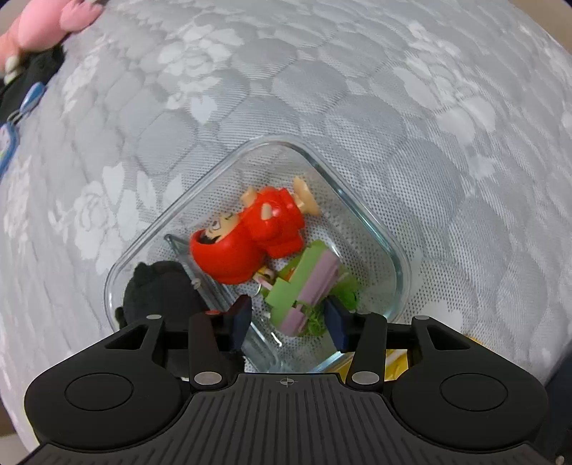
### Checking: how far is point <208, 321> from my camera right now in inches? Round it.
4 inches

### Is it more than 5.7 inches from the camera to point <89, 175>?
yes

### Need depth of point <517, 216> from the camera. Measure in inches. Round it.
7 inches

